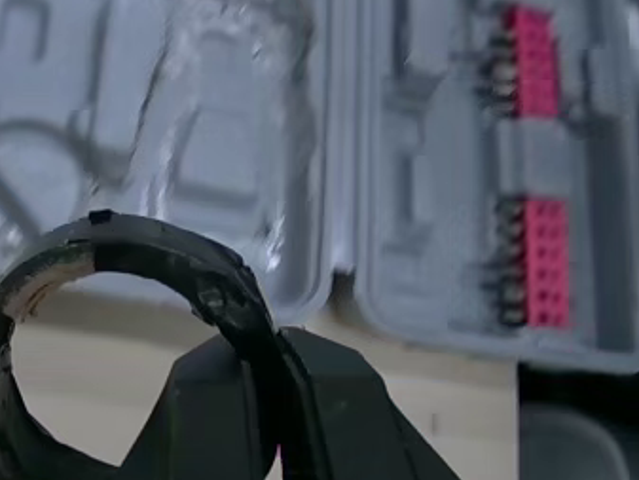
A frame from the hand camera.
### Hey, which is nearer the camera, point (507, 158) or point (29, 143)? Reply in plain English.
Point (29, 143), by the look of it.

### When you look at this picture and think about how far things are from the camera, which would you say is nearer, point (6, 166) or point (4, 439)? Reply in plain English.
point (4, 439)

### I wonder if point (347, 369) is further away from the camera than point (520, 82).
No.

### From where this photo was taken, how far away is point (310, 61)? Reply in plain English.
Approximately 10.1 inches.

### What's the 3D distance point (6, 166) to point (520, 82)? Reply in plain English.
~7.3 inches

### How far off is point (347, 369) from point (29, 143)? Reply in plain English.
About 6.3 inches.

